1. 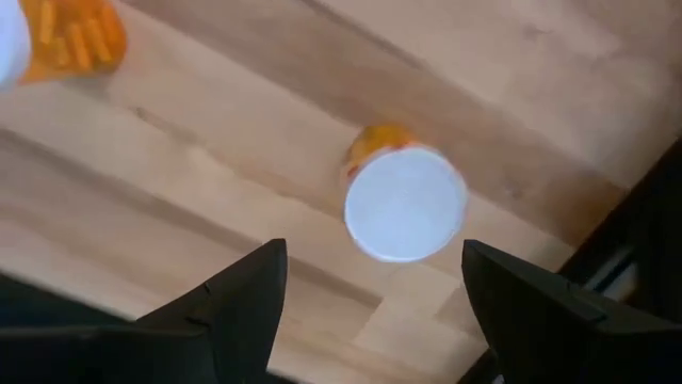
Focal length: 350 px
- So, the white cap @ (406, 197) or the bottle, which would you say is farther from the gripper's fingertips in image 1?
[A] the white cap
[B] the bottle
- B
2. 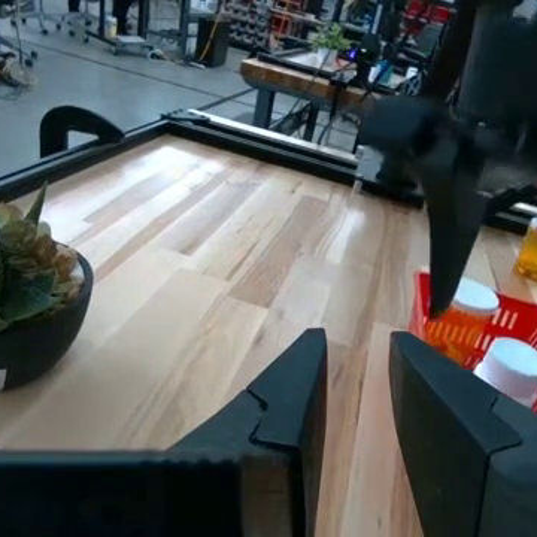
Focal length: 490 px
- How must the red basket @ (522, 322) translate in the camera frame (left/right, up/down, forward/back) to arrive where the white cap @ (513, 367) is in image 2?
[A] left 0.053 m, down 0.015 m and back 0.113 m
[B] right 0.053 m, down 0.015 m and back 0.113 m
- A
